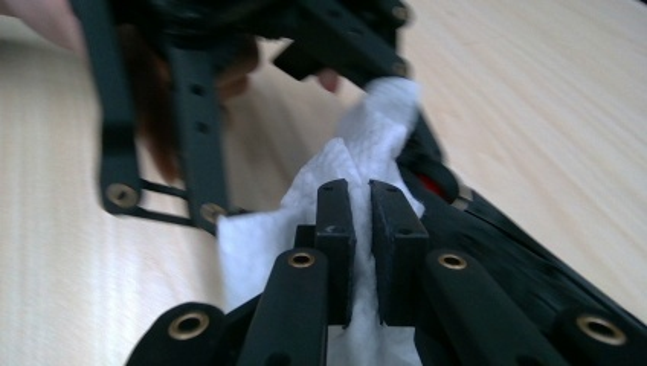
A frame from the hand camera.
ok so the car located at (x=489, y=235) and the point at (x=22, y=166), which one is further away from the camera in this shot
The point at (x=22, y=166).
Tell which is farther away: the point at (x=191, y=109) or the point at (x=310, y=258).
The point at (x=191, y=109).
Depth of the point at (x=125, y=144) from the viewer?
Approx. 3.2 in.
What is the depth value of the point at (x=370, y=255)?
Approx. 3.4 in.
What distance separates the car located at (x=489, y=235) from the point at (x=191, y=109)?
Approx. 3.6 in.
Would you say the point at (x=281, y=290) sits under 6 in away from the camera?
Yes.
